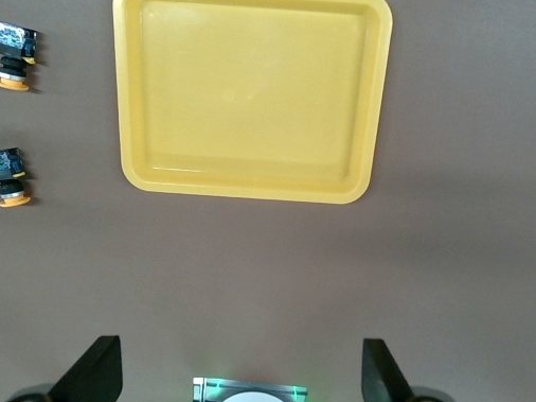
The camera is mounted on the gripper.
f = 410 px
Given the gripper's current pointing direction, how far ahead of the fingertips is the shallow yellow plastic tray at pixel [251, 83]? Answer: It's 396 millimetres.
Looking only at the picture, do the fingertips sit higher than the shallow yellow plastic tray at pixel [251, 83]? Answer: No.
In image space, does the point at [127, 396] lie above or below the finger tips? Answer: The point at [127, 396] appears below the finger tips in the picture.
